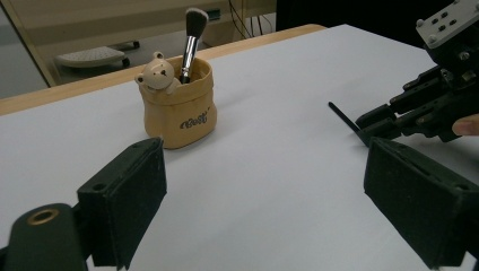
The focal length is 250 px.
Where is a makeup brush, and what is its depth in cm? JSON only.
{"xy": [197, 16], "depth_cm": 27.1}
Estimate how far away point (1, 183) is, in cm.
24.3
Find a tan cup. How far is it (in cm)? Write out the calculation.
Pixel: (180, 112)
Edges: (144, 109), (212, 99)
Apparent span = sqrt((212 - 144)^2 + (109 - 99)^2) = 69 px
True span ≈ 7.3 cm
Depth = focal length * true span / apparent span = 250 * 7.3 / 69 = 26.4 cm
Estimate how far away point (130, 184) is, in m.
0.07
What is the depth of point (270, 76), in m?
0.42
